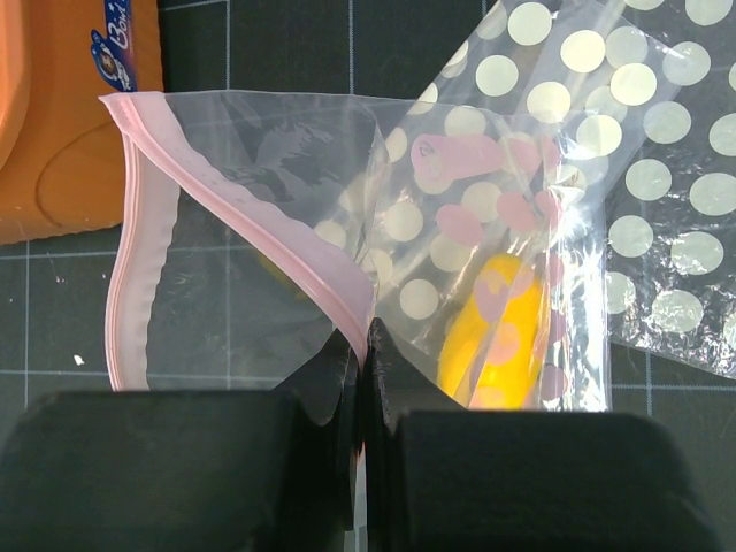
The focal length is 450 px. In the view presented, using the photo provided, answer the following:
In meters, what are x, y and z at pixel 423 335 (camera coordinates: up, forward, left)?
(-0.042, 0.318, -0.038)

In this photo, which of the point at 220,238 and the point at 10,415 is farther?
the point at 10,415

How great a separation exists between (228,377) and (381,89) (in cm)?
26.1

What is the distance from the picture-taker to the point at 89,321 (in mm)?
400

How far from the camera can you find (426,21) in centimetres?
34.6

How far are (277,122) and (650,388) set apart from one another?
33.8 centimetres

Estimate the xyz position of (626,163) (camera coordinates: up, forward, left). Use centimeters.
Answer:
(7.7, 31.0, -17.8)

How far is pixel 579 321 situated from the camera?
12.06 inches

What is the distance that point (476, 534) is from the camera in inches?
1.13

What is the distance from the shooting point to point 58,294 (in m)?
0.408

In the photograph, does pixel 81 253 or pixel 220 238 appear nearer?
pixel 220 238

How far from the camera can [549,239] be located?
0.997 ft

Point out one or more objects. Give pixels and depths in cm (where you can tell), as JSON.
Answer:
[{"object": "polka-dotted bag", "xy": [679, 263], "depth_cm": 30.2}, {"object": "zip-top bag", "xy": [230, 173]}]

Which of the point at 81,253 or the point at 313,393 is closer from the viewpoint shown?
the point at 313,393

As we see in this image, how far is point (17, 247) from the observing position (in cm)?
41.9

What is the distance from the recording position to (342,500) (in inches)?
2.59

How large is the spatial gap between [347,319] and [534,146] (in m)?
0.254

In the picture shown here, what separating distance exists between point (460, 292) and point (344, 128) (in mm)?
154
